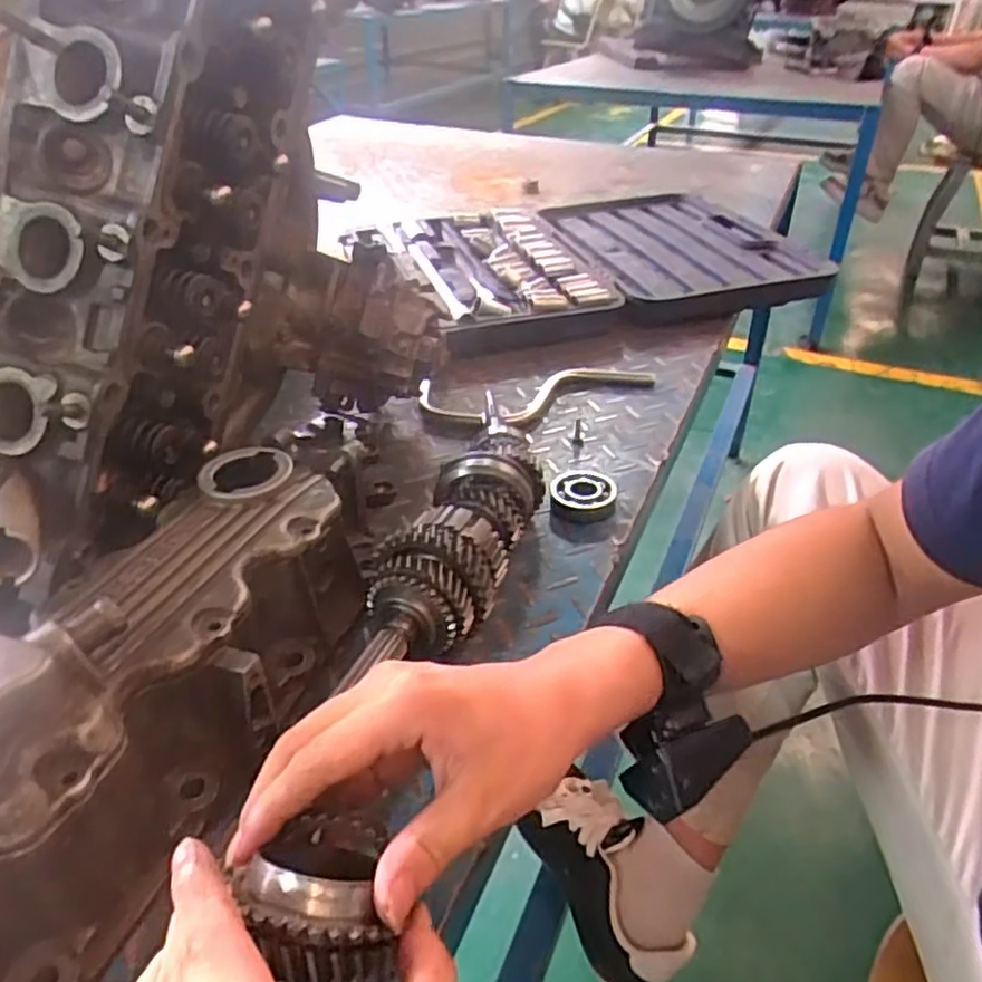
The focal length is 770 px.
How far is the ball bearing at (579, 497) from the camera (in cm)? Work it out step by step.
Endpoints: (549, 497), (617, 497)
Physical size ≈ 5.4 cm
Apparent size = 617 - 549 = 68 px
Distance = focal length · physical size / apparent size = 770 · 5.4 / 68 = 61.1 cm
